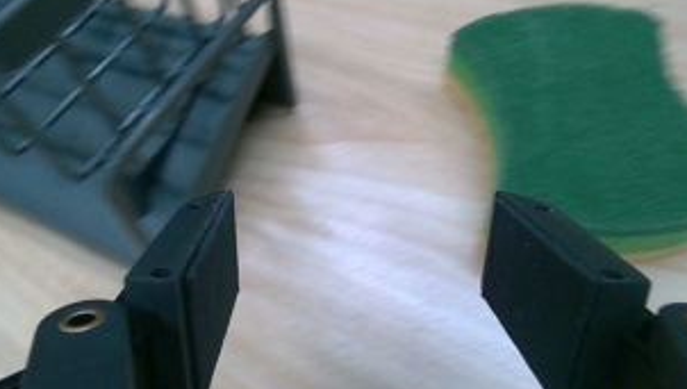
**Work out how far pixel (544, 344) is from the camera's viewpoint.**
Pixel (544, 344) sits about 3.3 in away.

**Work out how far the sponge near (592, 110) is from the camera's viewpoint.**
The sponge near (592, 110) sits about 6.5 in away.

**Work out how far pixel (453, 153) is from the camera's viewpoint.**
Pixel (453, 153) sits about 7.7 in away.

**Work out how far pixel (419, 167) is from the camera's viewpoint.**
Pixel (419, 167) sits about 7.6 in away.

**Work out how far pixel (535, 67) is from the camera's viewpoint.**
Pixel (535, 67) sits about 7.0 in away.

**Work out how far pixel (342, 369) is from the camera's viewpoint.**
Pixel (342, 369) sits about 5.9 in away.

